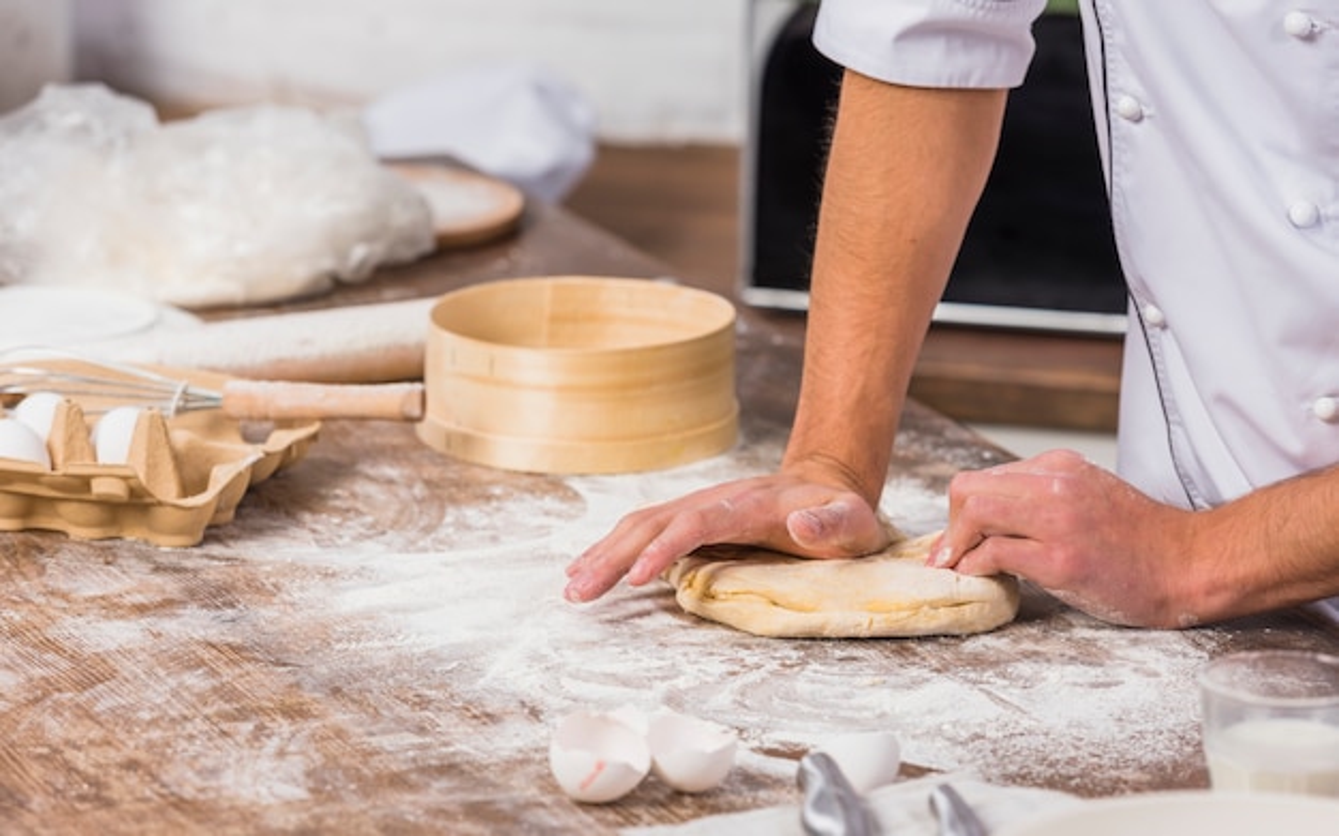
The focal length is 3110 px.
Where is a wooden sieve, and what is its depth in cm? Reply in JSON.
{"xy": [580, 375], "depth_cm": 195.1}
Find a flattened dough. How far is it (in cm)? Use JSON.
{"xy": [841, 595], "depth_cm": 169.0}
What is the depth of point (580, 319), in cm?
212.1
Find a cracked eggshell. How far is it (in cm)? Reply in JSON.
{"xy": [597, 757], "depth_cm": 147.7}
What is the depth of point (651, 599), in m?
1.740
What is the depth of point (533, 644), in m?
1.668
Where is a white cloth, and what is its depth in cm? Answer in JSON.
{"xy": [493, 125], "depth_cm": 324.1}
